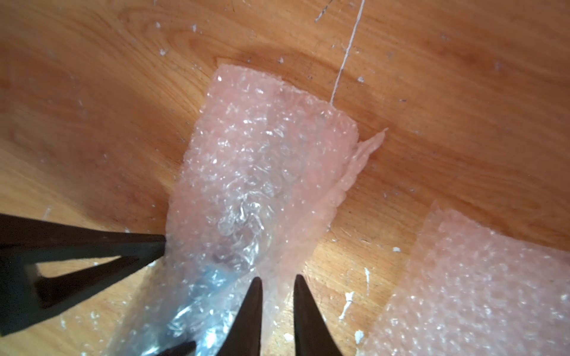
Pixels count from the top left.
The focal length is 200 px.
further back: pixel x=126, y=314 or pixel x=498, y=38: pixel x=126, y=314
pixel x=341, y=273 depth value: 14.3 cm
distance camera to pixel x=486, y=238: 12.9 cm
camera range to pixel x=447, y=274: 13.4 cm
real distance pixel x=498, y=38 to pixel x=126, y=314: 32.2 cm
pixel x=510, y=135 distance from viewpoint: 12.9 cm
